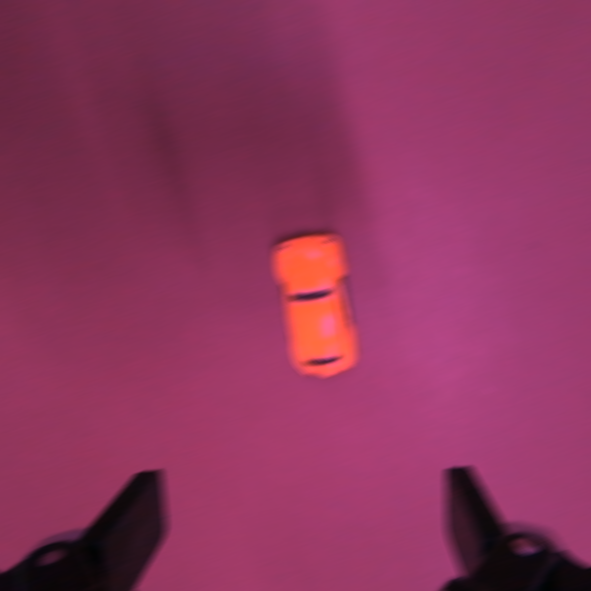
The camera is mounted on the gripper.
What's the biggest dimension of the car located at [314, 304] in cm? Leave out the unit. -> 10.3
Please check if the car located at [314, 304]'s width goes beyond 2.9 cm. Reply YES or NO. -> YES.
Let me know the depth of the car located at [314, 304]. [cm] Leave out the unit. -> 32.1
